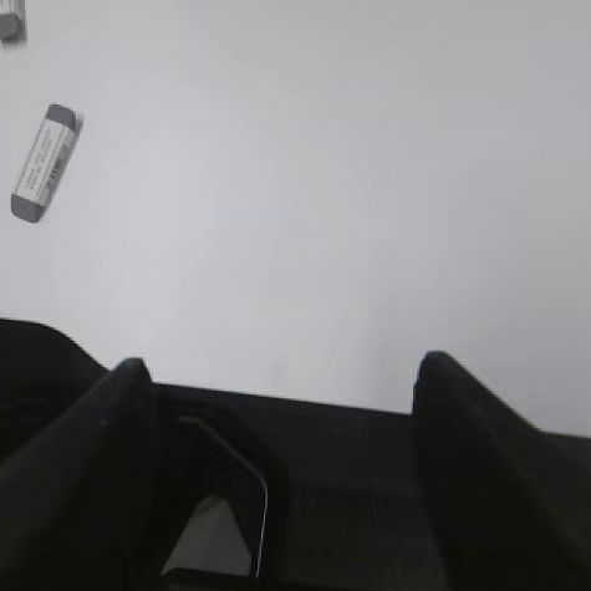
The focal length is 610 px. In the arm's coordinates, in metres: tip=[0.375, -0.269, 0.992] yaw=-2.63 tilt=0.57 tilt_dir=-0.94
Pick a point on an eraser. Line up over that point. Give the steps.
Eraser: at (44, 163)
Spot straight below the gripper: (306, 375)
Error right in the image ≈ -0.143 m
Error up in the image ≈ 0.117 m
Image right, in the arm's axes = (cos(yaw), sin(yaw)) = (cos(-2.63), sin(-2.63)) = (-0.872, -0.490)
Image up, in the arm's axes = (-sin(yaw), cos(yaw)) = (0.490, -0.872)
Move = error right · image right + error up · image up = -0.143 · (-0.872, -0.490) + 0.117 · (0.490, -0.872) = (0.182, -0.032) m
Target = tip + move = (0.375, -0.269) + (0.182, -0.032) = (0.557, -0.301) m
Length of the move = √(0.182² + (-0.032)²) = 0.185 m
Lined up to begin with (within 0.02 m)? 0.185 ≥ 0.02, so no
